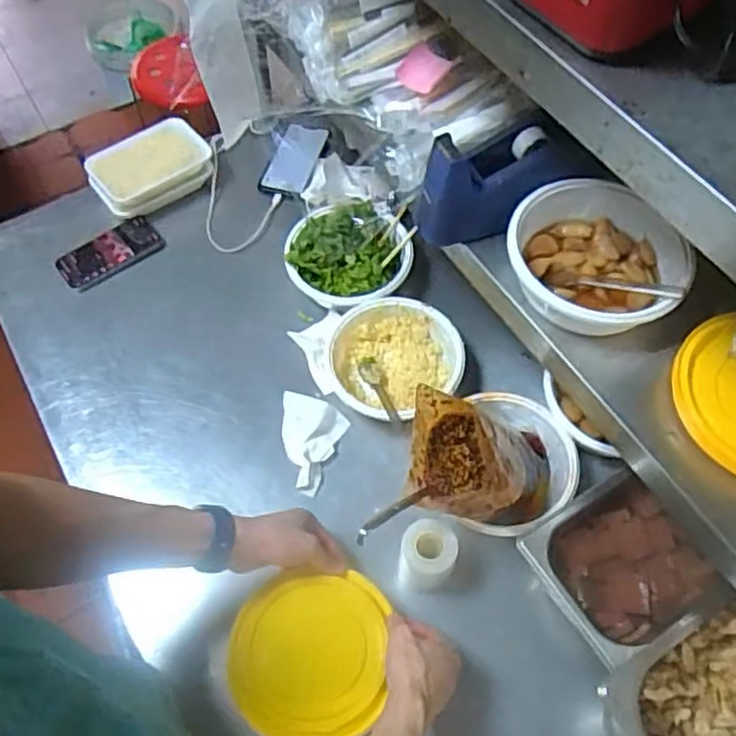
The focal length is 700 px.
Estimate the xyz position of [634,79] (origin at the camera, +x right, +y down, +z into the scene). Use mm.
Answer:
(185, -200, 480)

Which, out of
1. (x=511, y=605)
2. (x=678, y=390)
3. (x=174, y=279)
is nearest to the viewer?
(x=678, y=390)

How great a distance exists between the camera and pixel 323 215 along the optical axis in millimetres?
1008

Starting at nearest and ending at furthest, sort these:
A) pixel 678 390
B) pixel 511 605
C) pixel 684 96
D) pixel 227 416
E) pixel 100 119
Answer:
pixel 684 96, pixel 678 390, pixel 511 605, pixel 227 416, pixel 100 119

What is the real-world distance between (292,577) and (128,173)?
0.672m

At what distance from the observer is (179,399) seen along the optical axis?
35.80 inches

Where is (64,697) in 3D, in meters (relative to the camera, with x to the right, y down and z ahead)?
(-0.174, 0.188, 0.401)

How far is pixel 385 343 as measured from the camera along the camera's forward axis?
0.934m

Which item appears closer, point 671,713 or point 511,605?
point 671,713

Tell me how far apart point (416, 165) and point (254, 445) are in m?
0.398

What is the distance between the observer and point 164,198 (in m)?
1.095

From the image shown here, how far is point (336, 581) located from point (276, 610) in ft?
0.218

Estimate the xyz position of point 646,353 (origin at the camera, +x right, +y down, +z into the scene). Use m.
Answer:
(0.267, -0.014, 0.661)

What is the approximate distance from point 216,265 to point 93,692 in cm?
70.9

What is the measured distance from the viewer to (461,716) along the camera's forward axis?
28.31 inches

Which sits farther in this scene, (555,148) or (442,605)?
(442,605)

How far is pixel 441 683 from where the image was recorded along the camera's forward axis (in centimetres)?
62.4

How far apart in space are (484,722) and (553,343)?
15.63 inches

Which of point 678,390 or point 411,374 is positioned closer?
point 678,390

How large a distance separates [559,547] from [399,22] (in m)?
0.647

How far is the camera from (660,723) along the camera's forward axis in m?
0.673

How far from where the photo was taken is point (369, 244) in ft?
3.206

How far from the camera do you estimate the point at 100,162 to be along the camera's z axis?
3.497 ft
